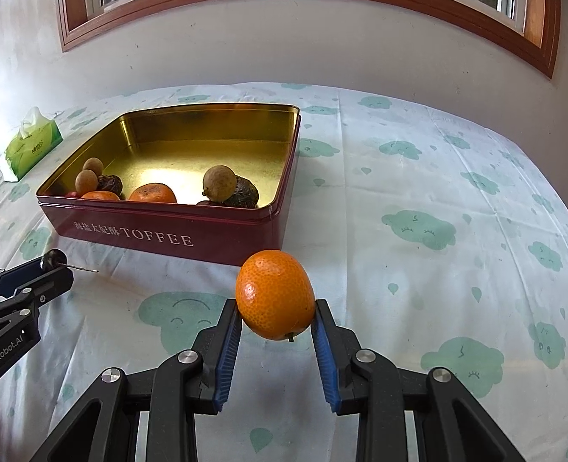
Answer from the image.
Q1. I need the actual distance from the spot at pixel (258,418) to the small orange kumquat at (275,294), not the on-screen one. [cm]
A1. 7.2 cm

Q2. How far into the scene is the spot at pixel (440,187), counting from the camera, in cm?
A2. 25.0 cm

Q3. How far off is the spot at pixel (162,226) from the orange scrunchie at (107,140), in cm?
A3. This photo doesn't show any orange scrunchie.

